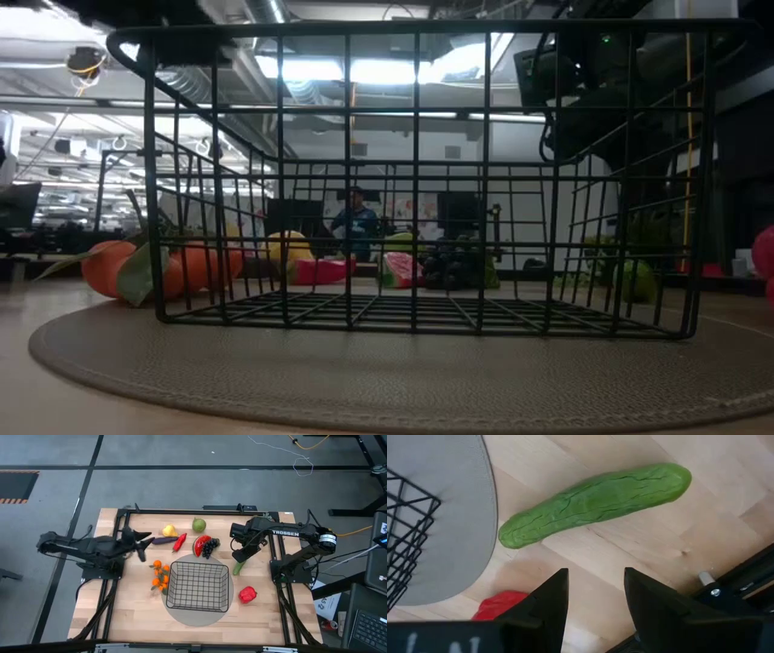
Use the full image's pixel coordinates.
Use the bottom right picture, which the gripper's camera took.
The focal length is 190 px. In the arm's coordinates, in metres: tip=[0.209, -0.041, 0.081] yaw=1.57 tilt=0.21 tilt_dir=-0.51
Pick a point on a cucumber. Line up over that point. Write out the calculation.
Cucumber: at (595, 498)
Where the gripper would land: (598, 511)
Error right in the image: about -0.003 m
Error up in the image: about 0.025 m
Image right, in the arm's axes = (cos(yaw), sin(yaw)) = (cos(1.57), sin(1.57)) = (0.001, 1.000)
Image up, in the arm's axes = (-sin(yaw), cos(yaw)) = (-1.000, 0.001)
Move = error right * image right + error up * image up = -0.003 * (0.001, 1.000) + 0.025 * (-1.000, 0.001) = (-0.025, -0.003) m
Target = tip + move = (0.209, -0.041) + (-0.025, -0.003) = (0.184, -0.044) m
Length of the move = sqrt((-0.025)^2 + (-0.003)^2) = 0.025 m
Lined up before the move (within 0.02 m)? 0.025 >= 0.02, so no
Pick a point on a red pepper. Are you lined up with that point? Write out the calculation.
Red pepper: at (502, 606)
Where the gripper would land: (598, 511)
Error right in the image: about -0.110 m
Error up in the image: about -0.114 m
Image right, in the arm's axes = (cos(yaw), sin(yaw)) = (cos(1.57), sin(1.57)) = (0.001, 1.000)
Image up, in the arm's axes = (-sin(yaw), cos(yaw)) = (-1.000, 0.001)
Move = error right * image right + error up * image up = -0.110 * (0.001, 1.000) + (-0.114) * (-1.000, 0.001) = (0.114, -0.110) m
Target = tip + move = (0.209, -0.041) + (0.114, -0.110) = (0.323, -0.151) m
Length of the move = sqrt(0.114^2 + (-0.110)^2) = 0.158 m
Lined up (within 0.02 m)? 0.158 >= 0.02, so no
